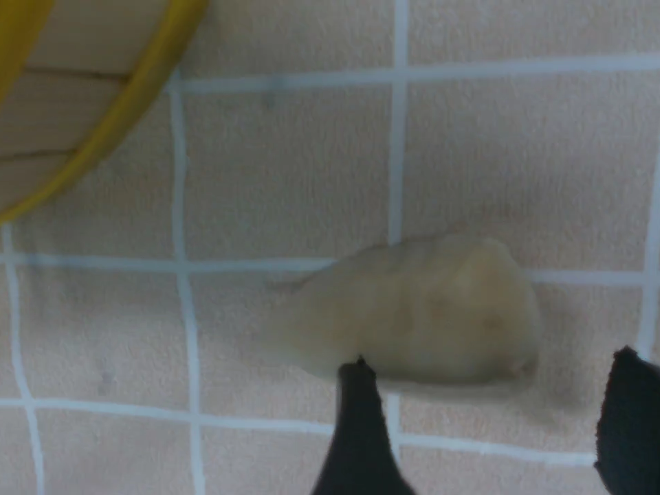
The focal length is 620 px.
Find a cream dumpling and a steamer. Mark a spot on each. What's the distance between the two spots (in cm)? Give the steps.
Cream dumpling: at (412, 312), depth ≈ 13.2 cm
Steamer: at (20, 130), depth ≈ 10.7 cm
Difference across the image ≈ 8.1 cm
Depth difference = 13.2 − 10.7 = 2.5 cm
Straight-line distance = √(difference across the image² + depth difference²) = √(8.1² + 2.5²) = 8.5 cm
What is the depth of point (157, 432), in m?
0.163
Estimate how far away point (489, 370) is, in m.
0.130
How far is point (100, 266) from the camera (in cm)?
15.6
